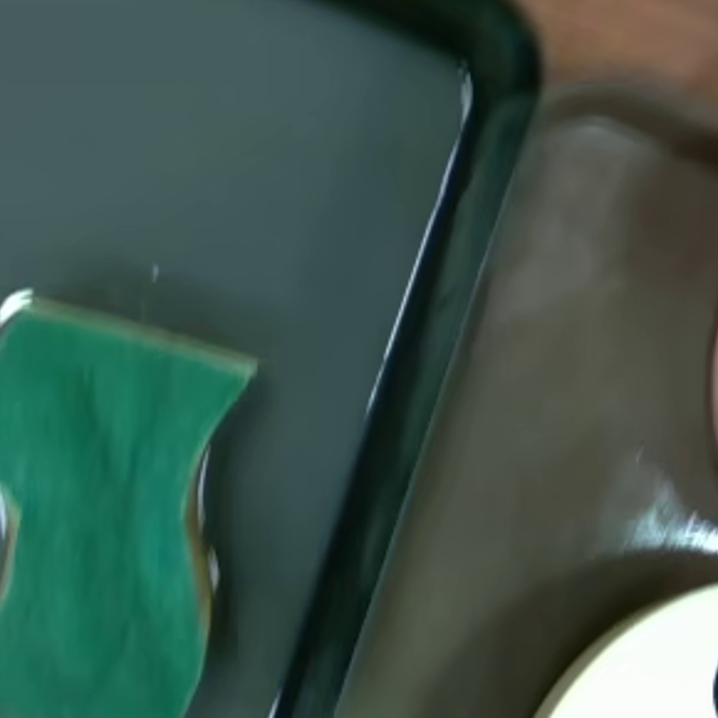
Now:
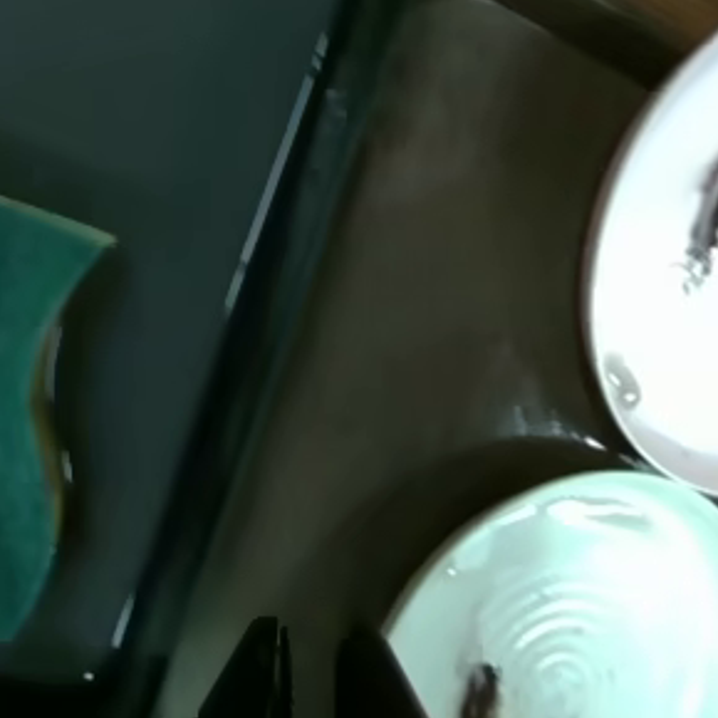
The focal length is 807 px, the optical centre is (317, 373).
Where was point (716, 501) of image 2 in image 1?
out of view
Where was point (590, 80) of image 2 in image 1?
[710, 191]
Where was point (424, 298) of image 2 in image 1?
[552, 409]
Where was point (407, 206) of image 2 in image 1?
[532, 322]
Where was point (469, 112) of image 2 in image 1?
[589, 229]
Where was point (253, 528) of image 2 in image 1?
[390, 637]
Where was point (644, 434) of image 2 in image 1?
out of view
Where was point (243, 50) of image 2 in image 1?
[372, 189]
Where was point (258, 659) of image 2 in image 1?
on the gripper
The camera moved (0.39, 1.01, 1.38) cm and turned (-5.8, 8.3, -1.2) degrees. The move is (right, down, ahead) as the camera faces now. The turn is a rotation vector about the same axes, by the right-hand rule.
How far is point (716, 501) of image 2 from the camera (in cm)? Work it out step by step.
Same point in image 1: out of view, so can't triangulate
Estimated depth ≈ 31.8 cm
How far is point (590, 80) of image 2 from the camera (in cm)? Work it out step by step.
Same point in image 1: (710, 191)
Lens distortion: small
With the camera's turn undone = (710, 191) rotated by (5.8, -8.3, 1.2) degrees = (587, 123)
Disparity in y = 123 - 80 = 43 px
Pixels from centre = 123 - 373 = -250 px
Depth = (focal length * move down - pixels from centre * move ahead) / disparity = (807 * 1.01 - (-250) * 1.38) / 43 = (815.07 - (-345)) / 43 = 1160.07 / 43 = 27.0 cm
